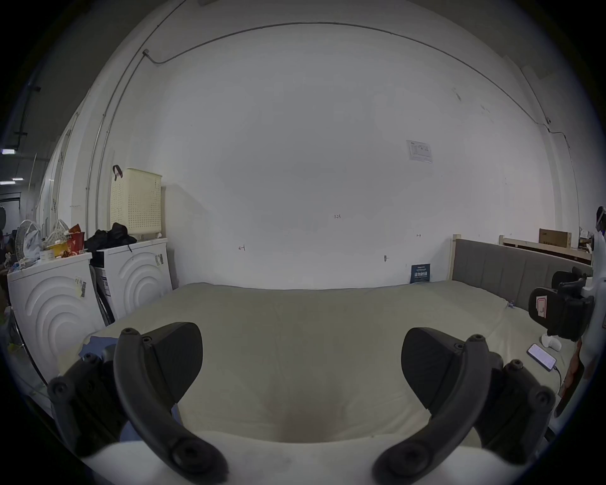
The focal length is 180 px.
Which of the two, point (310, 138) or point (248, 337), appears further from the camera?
point (310, 138)

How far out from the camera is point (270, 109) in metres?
1.055

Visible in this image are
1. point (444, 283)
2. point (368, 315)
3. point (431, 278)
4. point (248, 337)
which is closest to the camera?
point (248, 337)

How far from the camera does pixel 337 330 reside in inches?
24.92

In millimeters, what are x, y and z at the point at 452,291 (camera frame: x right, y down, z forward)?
(925, 299, 835)

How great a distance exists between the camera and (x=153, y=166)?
113.2 cm

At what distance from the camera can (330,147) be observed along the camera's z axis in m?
1.076

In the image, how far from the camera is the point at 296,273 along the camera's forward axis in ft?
3.824

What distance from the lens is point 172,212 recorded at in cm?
116.8

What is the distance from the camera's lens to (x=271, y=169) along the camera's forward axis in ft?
3.636

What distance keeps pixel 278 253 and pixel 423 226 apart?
1042 millimetres

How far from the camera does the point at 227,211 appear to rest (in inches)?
45.26

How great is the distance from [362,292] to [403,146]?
1.065 m

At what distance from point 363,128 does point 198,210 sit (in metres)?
1.321

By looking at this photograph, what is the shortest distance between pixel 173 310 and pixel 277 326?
560mm

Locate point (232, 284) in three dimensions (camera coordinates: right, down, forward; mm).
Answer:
(-510, 291, 1196)

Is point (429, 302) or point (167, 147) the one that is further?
point (167, 147)

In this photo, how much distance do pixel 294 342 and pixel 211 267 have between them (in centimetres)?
90.9

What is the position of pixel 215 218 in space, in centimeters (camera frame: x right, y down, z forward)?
(-62.0, -17.6, 115.8)

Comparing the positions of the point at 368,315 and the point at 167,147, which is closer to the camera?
the point at 368,315

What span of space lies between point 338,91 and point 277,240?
1.214 m

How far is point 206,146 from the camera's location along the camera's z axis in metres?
1.104

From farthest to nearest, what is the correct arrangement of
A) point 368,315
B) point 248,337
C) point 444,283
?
point 444,283 > point 368,315 > point 248,337
